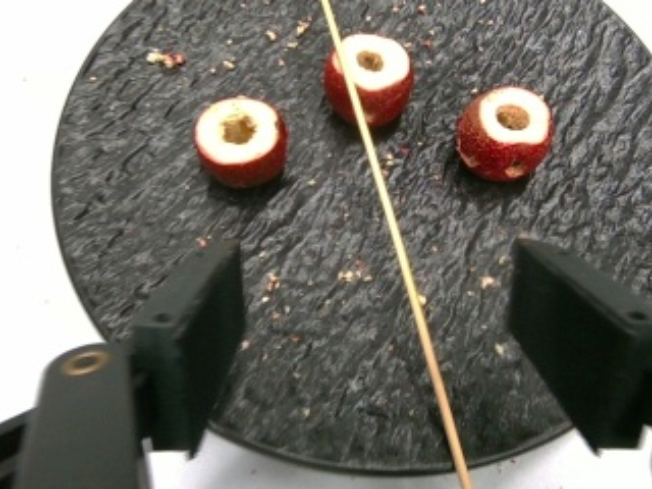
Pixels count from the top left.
**What's the distance to point 492,47 from the camera position? In centimeters, please. Just the number.**
17.3

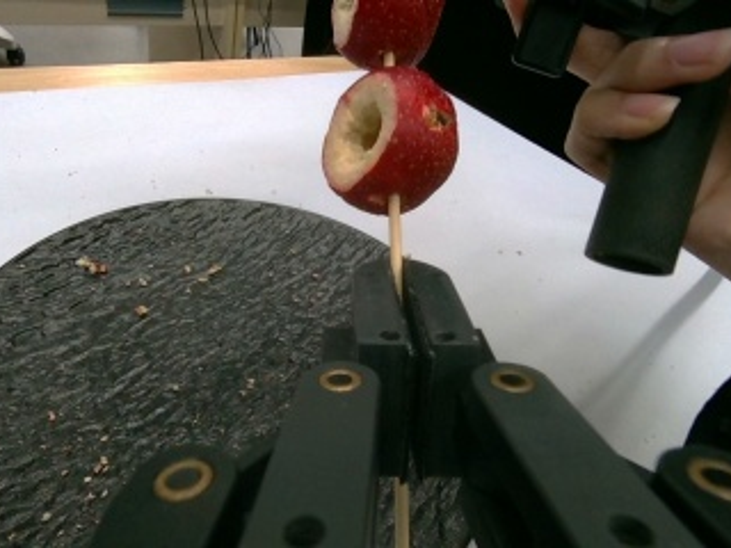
**What's the distance to point 654,186 from the camera position? In centimeters, please. Just the number.**
13.6

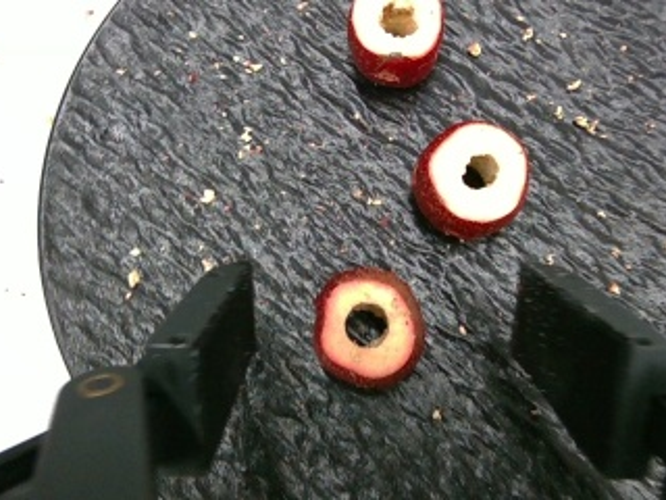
**What's the distance to point 577,457 from the camera position? In centimeters, please. Just the number.**
11.4

